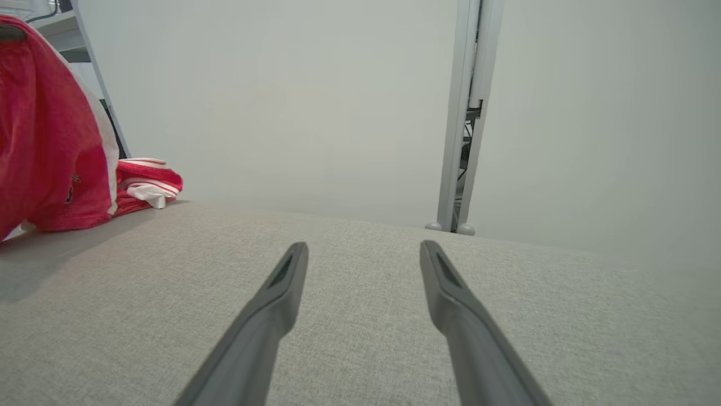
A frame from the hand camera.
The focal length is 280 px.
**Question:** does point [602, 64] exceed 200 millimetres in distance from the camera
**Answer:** Yep.

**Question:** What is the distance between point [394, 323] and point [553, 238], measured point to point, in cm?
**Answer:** About 50.1 centimetres.

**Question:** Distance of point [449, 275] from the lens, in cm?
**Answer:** About 8.7 centimetres.

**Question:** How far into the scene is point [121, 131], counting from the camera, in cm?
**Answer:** About 81.4 centimetres.

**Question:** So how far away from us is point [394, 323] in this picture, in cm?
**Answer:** About 20.1 centimetres.

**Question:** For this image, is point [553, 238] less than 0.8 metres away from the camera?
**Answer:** Yep.

